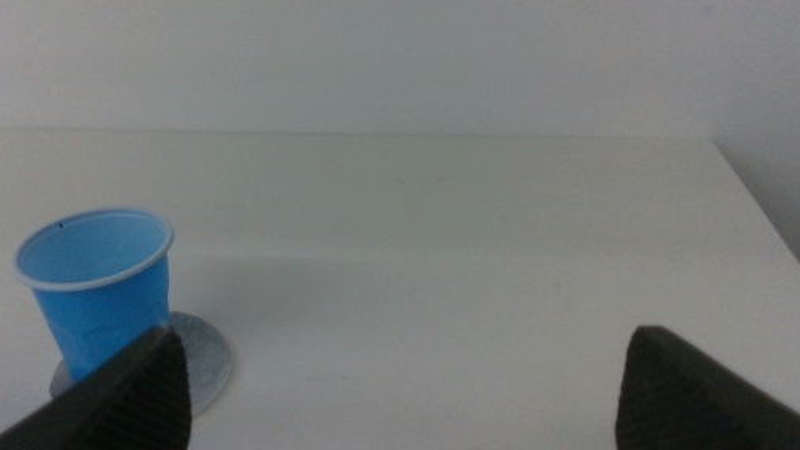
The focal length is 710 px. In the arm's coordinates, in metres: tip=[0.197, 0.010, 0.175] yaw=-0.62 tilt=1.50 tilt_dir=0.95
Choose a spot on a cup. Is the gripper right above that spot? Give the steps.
Cup: pixel (90, 261)
Where the gripper would land: below the picture
Gap right in the picture ≈ -0.149 m
Gap up in the picture ≈ 0.216 m
Picture right, in the arm's axes = (cos(yaw), sin(yaw)) = (cos(-0.62), sin(-0.62)) = (0.814, -0.581)
Picture up, in the arm's axes = (-sin(yaw), cos(yaw)) = (0.581, 0.814)
Move = gap right × picture right + gap up × picture up = -0.149 × (0.814, -0.581) + 0.216 × (0.581, 0.814) = (0.004, 0.262) m
New position = tip + move = (0.197, 0.010) + (0.004, 0.262) = (0.201, 0.272) m
Distance to move = √(0.004² + 0.262²) = 0.262 m
Lined up (within 0.02 m)? 0.262 ≥ 0.02, so no
